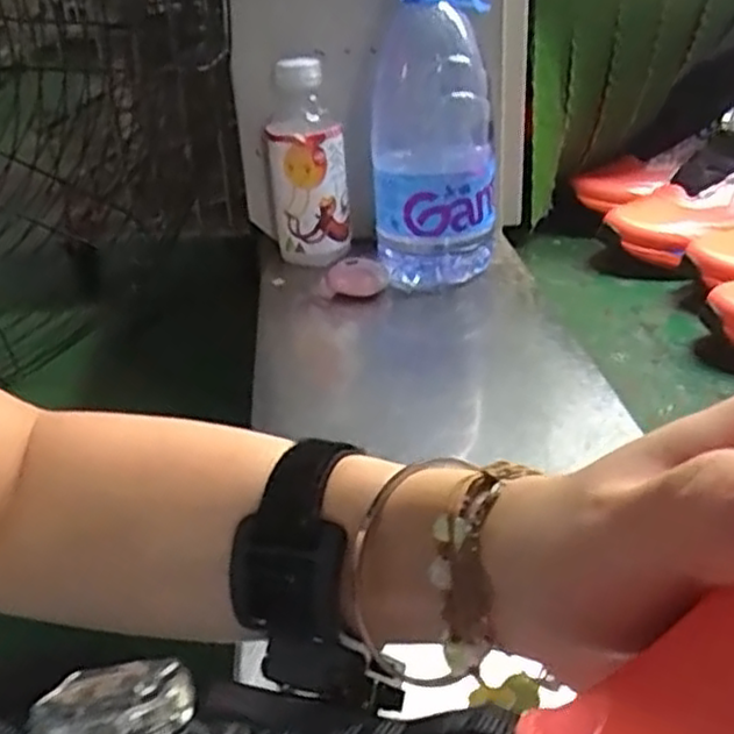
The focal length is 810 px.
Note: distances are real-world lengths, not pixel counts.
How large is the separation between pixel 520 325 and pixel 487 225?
96 millimetres

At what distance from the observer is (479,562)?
19.7 cm

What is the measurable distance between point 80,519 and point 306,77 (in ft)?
1.672

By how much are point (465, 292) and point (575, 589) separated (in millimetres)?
551

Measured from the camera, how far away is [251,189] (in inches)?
30.43

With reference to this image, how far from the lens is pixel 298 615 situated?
22.9 cm

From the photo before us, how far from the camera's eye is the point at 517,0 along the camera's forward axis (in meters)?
0.679

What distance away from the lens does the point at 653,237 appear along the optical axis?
2.407ft

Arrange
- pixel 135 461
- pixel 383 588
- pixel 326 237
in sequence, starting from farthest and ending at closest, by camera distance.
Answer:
pixel 326 237
pixel 135 461
pixel 383 588

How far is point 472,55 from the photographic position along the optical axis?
0.616 metres

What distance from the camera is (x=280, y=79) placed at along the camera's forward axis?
690mm

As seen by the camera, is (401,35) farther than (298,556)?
Yes

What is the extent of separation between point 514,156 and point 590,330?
0.198m

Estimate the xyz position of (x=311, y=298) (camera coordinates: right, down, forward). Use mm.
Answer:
(-52, -64, 755)

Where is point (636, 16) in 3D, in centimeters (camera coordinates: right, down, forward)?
(23.6, -30.7, 71.1)

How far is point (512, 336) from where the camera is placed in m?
0.632

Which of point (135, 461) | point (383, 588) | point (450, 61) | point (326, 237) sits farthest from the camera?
point (326, 237)

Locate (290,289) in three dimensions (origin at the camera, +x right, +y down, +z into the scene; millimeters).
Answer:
(-73, -74, 767)

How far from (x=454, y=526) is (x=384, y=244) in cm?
50.9

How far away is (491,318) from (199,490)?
0.439 metres

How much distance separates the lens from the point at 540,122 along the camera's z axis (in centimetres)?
76.6

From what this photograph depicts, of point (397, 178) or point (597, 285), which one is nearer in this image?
point (397, 178)

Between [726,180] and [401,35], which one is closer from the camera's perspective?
[401,35]
